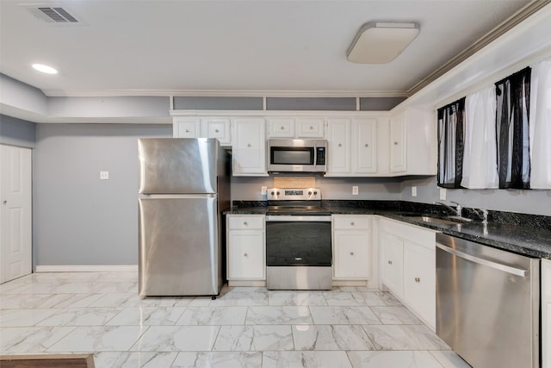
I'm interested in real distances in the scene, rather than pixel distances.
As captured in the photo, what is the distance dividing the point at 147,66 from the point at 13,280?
3271mm

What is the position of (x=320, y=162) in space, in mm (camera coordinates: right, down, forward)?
(560, -266, 3021)

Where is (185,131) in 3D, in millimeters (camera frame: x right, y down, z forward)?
(-1119, -653, 3035)

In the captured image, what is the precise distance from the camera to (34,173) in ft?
11.2

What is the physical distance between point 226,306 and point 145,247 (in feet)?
3.46

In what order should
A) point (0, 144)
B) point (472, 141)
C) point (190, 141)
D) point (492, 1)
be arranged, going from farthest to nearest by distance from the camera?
point (0, 144), point (190, 141), point (472, 141), point (492, 1)

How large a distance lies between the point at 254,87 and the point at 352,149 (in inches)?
56.9

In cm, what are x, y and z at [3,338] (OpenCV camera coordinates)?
(-216, 122, 194)

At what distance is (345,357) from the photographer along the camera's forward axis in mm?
1710

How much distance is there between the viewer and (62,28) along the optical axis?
188 cm

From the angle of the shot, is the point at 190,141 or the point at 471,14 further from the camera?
the point at 190,141

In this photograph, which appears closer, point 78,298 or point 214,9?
point 214,9

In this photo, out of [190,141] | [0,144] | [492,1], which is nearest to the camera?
[492,1]

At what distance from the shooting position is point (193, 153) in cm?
255

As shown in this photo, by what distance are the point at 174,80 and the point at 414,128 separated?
2748mm

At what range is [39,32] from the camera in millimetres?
1912

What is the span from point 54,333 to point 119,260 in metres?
1.49

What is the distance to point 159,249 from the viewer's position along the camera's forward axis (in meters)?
2.57

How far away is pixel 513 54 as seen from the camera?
1.60 metres

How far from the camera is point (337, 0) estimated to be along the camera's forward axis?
5.23 feet

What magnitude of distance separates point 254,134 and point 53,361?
2649mm

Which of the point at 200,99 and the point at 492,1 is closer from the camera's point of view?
the point at 492,1

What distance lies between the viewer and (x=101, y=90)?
305 cm
